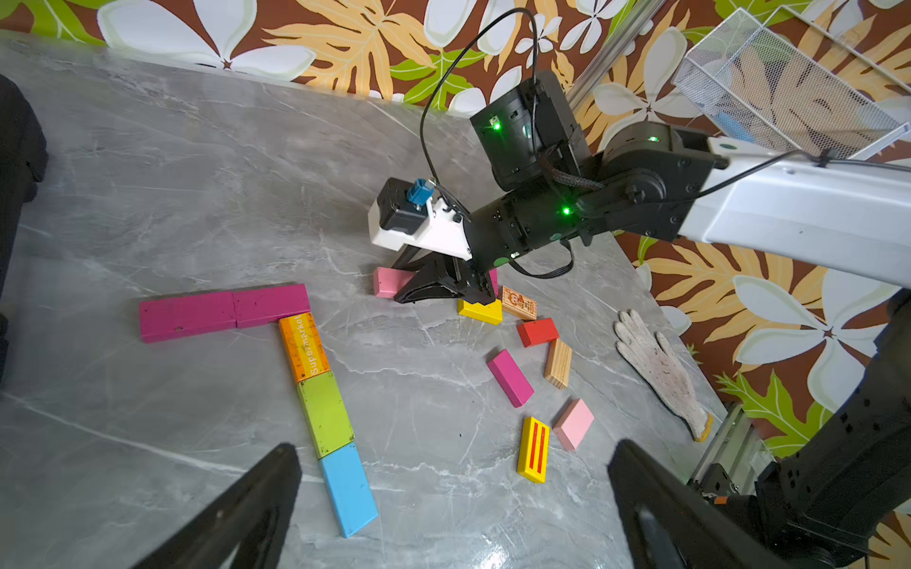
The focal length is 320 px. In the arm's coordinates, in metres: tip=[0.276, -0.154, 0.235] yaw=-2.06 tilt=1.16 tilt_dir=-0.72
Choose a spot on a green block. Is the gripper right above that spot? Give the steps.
Green block: at (325, 414)
Where the gripper would land: (317, 505)
Error right in the picture ~ -0.011 m (measured in the arm's xy plane; from this camera angle, the point appears right of the landing spot)
Error up in the picture ~ 0.061 m
Picture right, in the arm's axes = (cos(yaw), sin(yaw)) = (cos(-2.06), sin(-2.06)) = (-0.470, -0.883)
Picture up, in the arm's axes = (-sin(yaw), cos(yaw)) = (0.883, -0.470)
Move = error right * picture right + error up * picture up = -0.011 * (-0.470, -0.883) + 0.061 * (0.883, -0.470) = (0.059, -0.019) m
Goal = tip + move = (0.276, -0.154) + (0.059, -0.019) = (0.335, -0.173) m
Length of the move = sqrt(0.059**2 + (-0.019)**2) = 0.062 m
Lined up (within 0.02 m)? 0.062 >= 0.02, so no
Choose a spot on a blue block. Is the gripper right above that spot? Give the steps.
Blue block: at (347, 488)
Where the gripper would land: (317, 505)
Error right in the picture ~ 0.018 m
Error up in the picture ~ 0.012 m
Picture right, in the arm's axes = (cos(yaw), sin(yaw)) = (cos(-2.06), sin(-2.06)) = (-0.470, -0.883)
Picture up, in the arm's axes = (-sin(yaw), cos(yaw)) = (0.883, -0.470)
Move = error right * picture right + error up * picture up = 0.018 * (-0.470, -0.883) + 0.012 * (0.883, -0.470) = (0.002, -0.022) m
Goal = tip + move = (0.276, -0.154) + (0.002, -0.022) = (0.278, -0.176) m
Length of the move = sqrt(0.002**2 + (-0.022)**2) = 0.022 m
Lined up (within 0.02 m)? 0.022 >= 0.02, so no
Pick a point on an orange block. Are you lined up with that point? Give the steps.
Orange block: at (303, 346)
Where the gripper would land: (317, 505)
Error right in the picture ~ -0.043 m
Error up in the picture ~ 0.112 m
Picture right, in the arm's axes = (cos(yaw), sin(yaw)) = (cos(-2.06), sin(-2.06)) = (-0.470, -0.883)
Picture up, in the arm's axes = (-sin(yaw), cos(yaw)) = (0.883, -0.470)
Move = error right * picture right + error up * picture up = -0.043 * (-0.470, -0.883) + 0.112 * (0.883, -0.470) = (0.119, -0.015) m
Goal = tip + move = (0.276, -0.154) + (0.119, -0.015) = (0.395, -0.169) m
Length of the move = sqrt(0.119**2 + (-0.015)**2) = 0.120 m
Lined up (within 0.02 m)? 0.120 >= 0.02, so no
